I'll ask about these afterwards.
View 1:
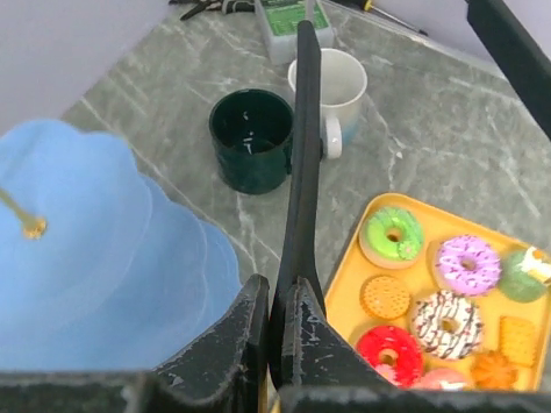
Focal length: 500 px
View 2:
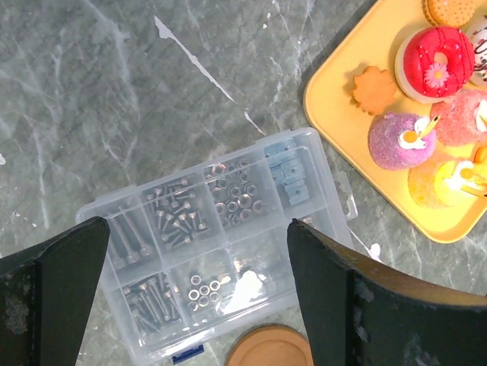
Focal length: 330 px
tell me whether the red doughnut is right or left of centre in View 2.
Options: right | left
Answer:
right
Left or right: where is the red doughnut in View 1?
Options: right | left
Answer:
right
